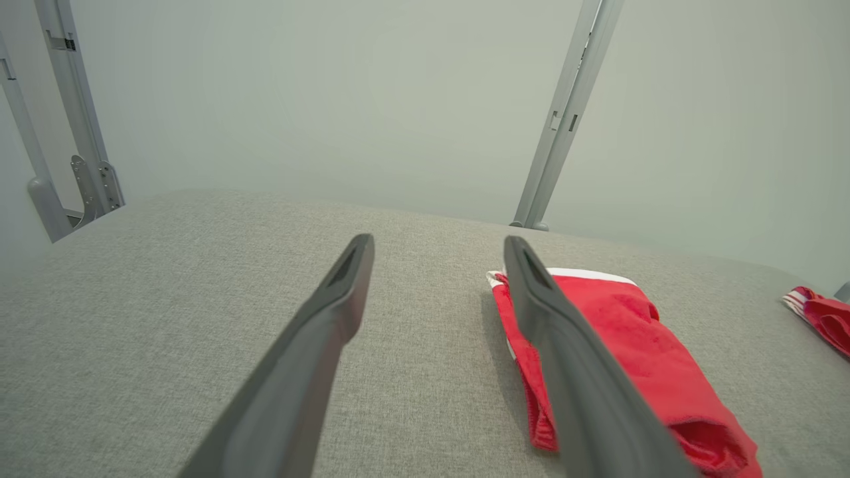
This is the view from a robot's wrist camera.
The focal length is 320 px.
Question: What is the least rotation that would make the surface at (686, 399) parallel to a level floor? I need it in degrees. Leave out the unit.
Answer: 36

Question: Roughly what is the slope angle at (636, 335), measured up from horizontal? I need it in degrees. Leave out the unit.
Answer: 37

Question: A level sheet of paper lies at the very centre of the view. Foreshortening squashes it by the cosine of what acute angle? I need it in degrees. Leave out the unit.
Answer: 58

